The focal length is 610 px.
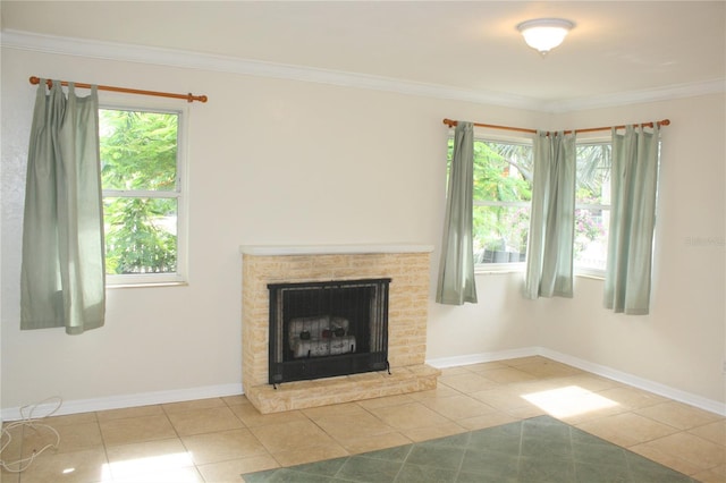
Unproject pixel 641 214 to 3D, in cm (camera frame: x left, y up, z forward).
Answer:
(-224, 21, 489)

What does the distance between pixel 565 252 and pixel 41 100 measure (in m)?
4.38

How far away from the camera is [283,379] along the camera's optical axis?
4.41 metres

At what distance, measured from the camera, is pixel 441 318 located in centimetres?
545

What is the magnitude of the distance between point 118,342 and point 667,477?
3533 millimetres

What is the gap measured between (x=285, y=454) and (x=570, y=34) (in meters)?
2.91

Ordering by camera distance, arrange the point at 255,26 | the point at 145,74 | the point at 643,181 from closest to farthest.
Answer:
the point at 255,26 → the point at 145,74 → the point at 643,181

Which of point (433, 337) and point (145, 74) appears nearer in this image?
point (145, 74)

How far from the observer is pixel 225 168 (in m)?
4.41

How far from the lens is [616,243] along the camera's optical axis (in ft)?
16.6

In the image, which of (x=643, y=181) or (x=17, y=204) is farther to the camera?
(x=643, y=181)

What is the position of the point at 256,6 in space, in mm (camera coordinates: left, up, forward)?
(543, 1206, 3117)

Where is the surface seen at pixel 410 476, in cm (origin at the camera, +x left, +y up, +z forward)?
(-26, -130, 336)

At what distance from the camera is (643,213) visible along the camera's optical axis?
192 inches

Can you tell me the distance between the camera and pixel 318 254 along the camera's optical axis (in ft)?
14.9

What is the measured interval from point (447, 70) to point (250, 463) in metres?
3.02

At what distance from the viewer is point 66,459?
339 centimetres

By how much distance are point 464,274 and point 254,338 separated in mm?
1951

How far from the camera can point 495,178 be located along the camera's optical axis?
5.70 meters

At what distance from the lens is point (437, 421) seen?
13.7 ft

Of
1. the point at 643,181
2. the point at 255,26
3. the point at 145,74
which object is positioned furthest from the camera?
the point at 643,181

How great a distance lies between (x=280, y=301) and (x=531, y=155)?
2897 mm

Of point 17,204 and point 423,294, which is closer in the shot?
point 17,204
